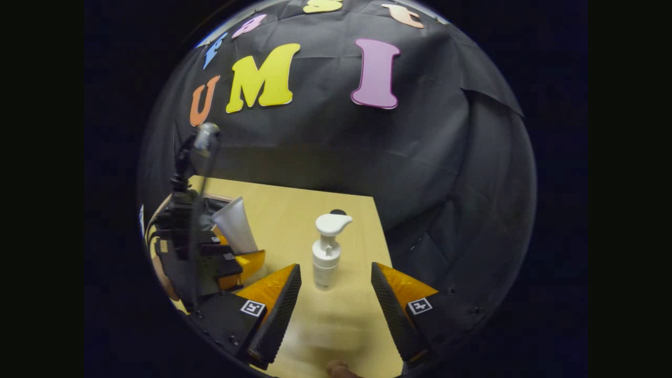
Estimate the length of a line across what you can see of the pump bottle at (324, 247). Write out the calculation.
Actual span ≈ 4.5 cm
Edge pixels: (312, 244), (341, 252)
Apparent span = sqrt((341 - 312)^2 + (252 - 244)^2) = 30 px
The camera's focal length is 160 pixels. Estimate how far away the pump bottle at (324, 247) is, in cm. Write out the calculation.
Distance from the camera = focal length * actual span / apparent span = 160 * 4.5 / 30 = 24.0 cm
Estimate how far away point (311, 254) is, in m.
0.38
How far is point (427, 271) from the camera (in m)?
0.71
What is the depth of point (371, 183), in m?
0.64
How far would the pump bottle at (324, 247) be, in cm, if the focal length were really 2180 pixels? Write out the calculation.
Distance from the camera = focal length * actual span / apparent span = 2180 * 4.5 / 30 = 327.0 cm
